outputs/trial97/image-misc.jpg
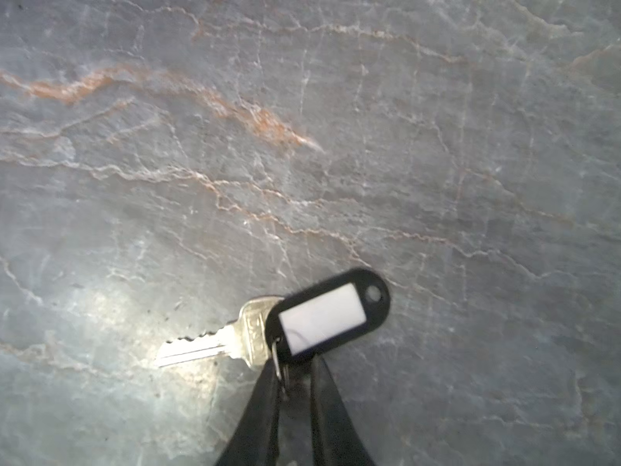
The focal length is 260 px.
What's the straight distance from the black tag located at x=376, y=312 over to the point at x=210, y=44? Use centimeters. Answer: approx 12.2 cm
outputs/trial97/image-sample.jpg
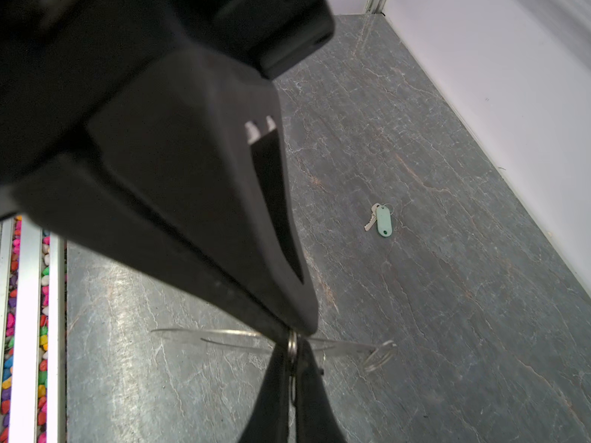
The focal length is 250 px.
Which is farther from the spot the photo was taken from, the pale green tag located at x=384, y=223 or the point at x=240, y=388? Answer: The pale green tag located at x=384, y=223 is more distant.
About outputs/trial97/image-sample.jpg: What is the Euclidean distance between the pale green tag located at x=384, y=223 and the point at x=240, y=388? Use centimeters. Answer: Looks like 28.5 cm.
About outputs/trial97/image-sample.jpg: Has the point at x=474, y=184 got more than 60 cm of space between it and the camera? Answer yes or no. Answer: no
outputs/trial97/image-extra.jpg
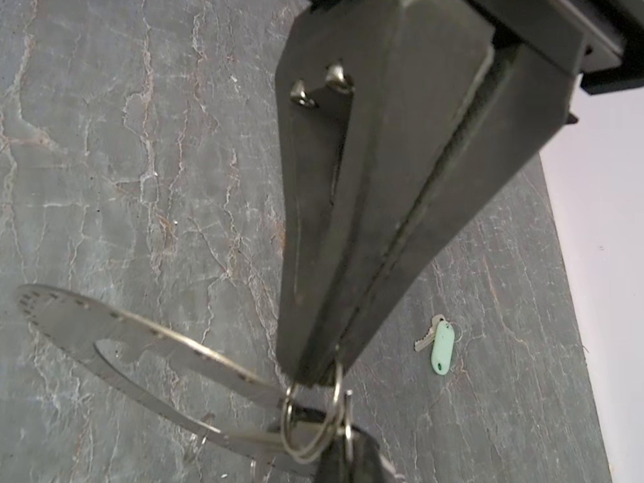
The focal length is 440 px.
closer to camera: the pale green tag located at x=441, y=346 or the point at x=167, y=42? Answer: The point at x=167, y=42 is closest.
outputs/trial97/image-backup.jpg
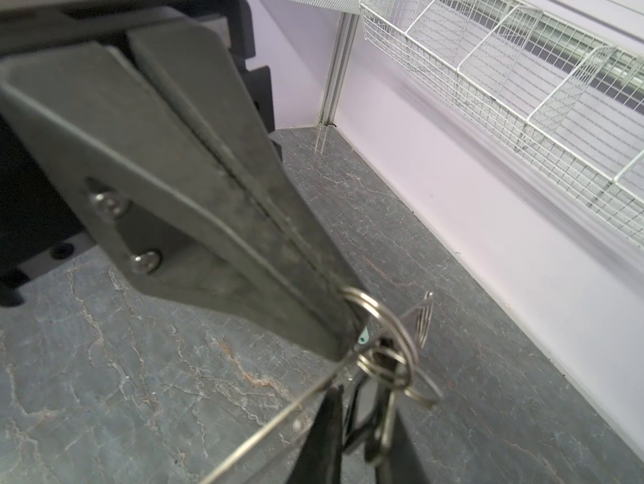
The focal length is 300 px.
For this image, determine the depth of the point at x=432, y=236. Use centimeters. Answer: About 63.9 cm from the camera.
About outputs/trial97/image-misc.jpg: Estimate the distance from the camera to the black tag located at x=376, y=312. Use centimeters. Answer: Roughly 10.2 cm.
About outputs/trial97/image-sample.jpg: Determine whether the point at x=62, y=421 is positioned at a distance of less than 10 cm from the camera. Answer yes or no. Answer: no
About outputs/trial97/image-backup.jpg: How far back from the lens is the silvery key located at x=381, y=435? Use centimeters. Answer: Looks like 7.5 cm.
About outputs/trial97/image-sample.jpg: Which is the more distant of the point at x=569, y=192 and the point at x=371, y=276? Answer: The point at x=569, y=192 is the more distant one.
